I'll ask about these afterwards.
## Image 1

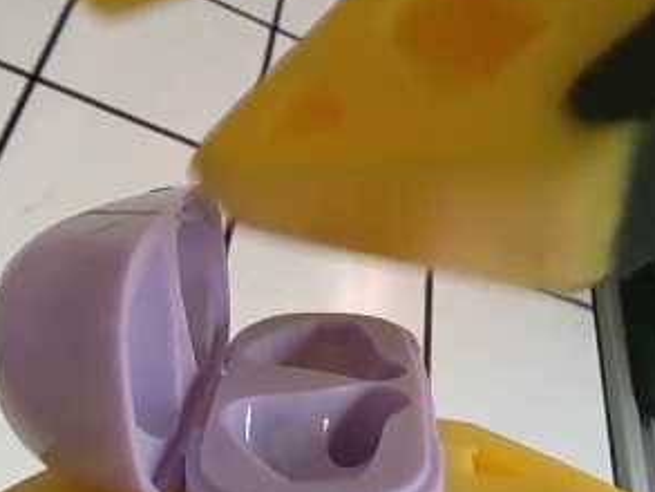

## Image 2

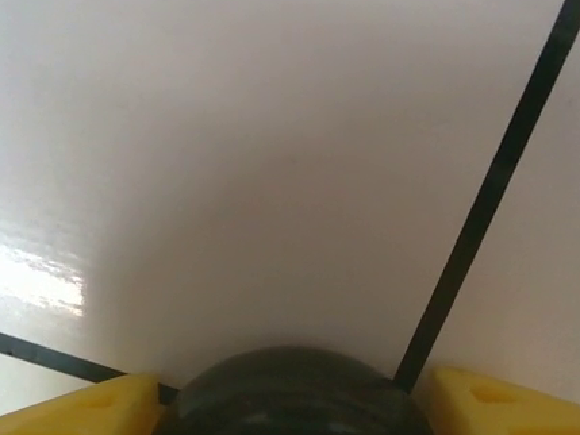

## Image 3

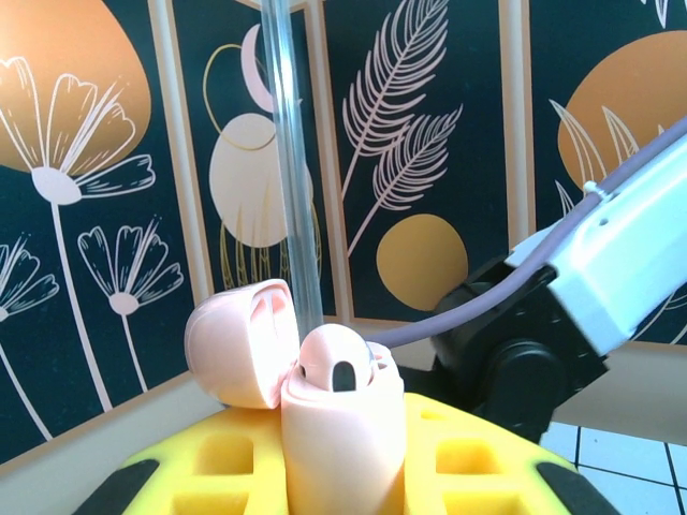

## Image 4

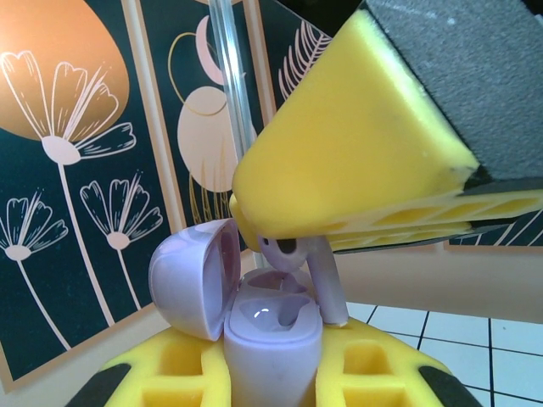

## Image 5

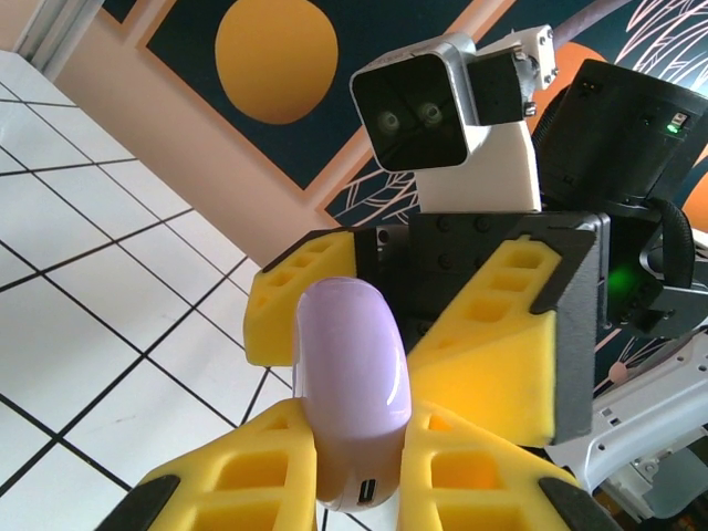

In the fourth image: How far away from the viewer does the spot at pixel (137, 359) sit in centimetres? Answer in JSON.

{"answer_cm": 6.5}

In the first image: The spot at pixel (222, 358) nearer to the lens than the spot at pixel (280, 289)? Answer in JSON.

{"answer": true}

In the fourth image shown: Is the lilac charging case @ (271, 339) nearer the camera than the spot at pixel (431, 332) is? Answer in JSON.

{"answer": true}

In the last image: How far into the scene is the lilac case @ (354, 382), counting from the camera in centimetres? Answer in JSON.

{"answer_cm": 7.7}

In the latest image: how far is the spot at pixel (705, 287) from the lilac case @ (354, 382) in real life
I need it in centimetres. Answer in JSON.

{"answer_cm": 25.0}

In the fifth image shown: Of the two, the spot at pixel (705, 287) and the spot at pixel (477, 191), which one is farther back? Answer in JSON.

{"answer": "spot at pixel (705, 287)"}

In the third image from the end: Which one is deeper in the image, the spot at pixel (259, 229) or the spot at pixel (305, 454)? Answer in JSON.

{"answer": "spot at pixel (259, 229)"}

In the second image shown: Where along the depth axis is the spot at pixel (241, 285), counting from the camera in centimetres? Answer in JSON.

{"answer_cm": 8.9}

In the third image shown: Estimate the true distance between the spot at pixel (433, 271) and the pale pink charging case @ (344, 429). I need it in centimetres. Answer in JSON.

{"answer_cm": 73.0}

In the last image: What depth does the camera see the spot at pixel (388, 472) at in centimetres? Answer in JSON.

{"answer_cm": 7.9}

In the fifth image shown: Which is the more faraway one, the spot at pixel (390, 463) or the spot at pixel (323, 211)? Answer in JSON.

{"answer": "spot at pixel (323, 211)"}

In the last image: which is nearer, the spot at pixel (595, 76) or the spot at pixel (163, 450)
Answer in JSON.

{"answer": "spot at pixel (595, 76)"}

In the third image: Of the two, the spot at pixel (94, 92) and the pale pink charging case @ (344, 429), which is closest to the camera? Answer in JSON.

{"answer": "pale pink charging case @ (344, 429)"}

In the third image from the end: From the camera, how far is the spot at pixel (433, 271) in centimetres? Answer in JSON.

{"answer_cm": 77.1}

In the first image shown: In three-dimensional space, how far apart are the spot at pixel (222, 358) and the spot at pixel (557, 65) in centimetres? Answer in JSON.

{"answer_cm": 4.3}

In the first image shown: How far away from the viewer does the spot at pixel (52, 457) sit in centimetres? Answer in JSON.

{"answer_cm": 6.7}

